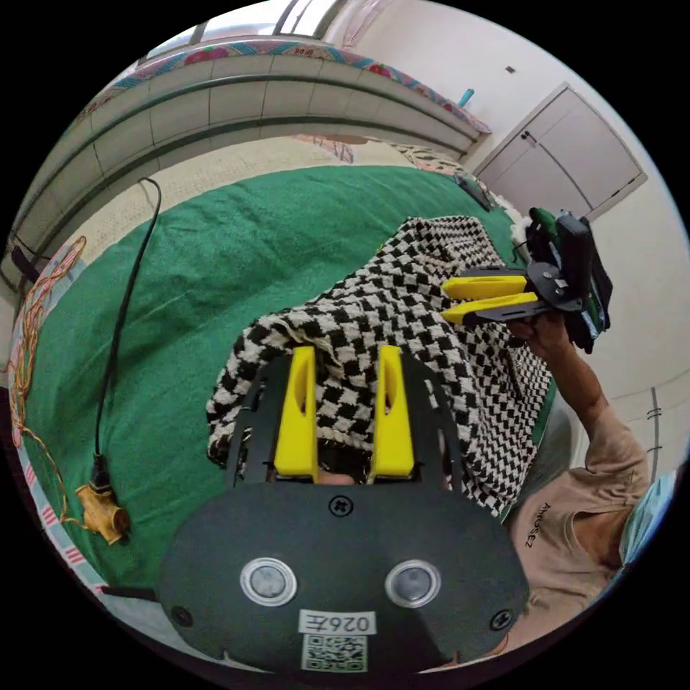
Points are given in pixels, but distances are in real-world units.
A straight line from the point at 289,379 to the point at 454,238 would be 40 cm long.
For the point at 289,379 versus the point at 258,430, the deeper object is the point at 289,379.
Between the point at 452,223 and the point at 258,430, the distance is 46 cm.
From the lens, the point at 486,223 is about 47 cm away.
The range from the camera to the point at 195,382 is 16 cm.
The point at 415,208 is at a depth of 32 cm.
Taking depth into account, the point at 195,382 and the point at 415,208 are 44 cm apart.
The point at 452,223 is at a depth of 33 cm.
